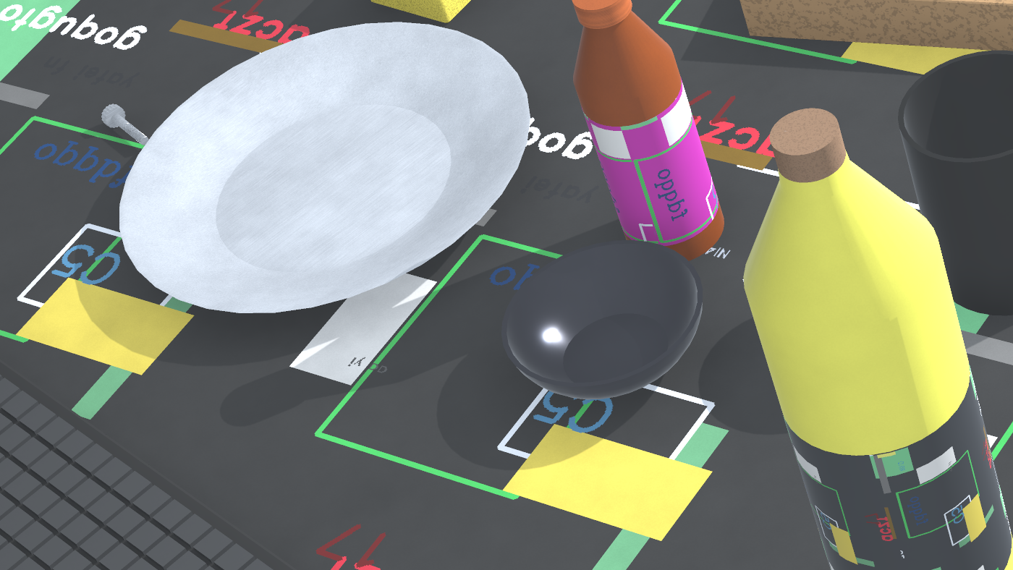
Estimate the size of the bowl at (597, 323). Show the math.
Real span ≈ 11.1 cm
Opposite edges: (510, 358), (700, 282)
Span in pixels = √((700 − 510)² + (358 − 282)²) = 205 px
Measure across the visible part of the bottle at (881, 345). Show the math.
Real span ≈ 8.6 cm
Opposite edges: (771, 373), (959, 326)
Span in pixels = √((959 − 771)² + (373 − 326)²) = 194 px
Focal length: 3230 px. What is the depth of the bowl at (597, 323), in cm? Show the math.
Depth = focal length × real span / span in pixels = 3230 × 11.1 / 205 = 174.9 cm
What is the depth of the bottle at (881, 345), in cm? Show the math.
Depth = focal length × real span / span in pixels = 3230 × 8.6 / 194 = 143.2 cm
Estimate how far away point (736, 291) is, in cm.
178.2
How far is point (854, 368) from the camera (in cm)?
141.1
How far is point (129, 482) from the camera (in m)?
1.778
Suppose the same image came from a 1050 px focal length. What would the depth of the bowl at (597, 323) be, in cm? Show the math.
Depth = focal length × real span / span in pixels = 1050 × 11.1 / 205 = 56.9 cm
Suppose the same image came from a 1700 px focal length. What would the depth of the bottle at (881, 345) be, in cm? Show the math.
Depth = focal length × real span / span in pixels = 1700 × 8.6 / 194 = 75.4 cm
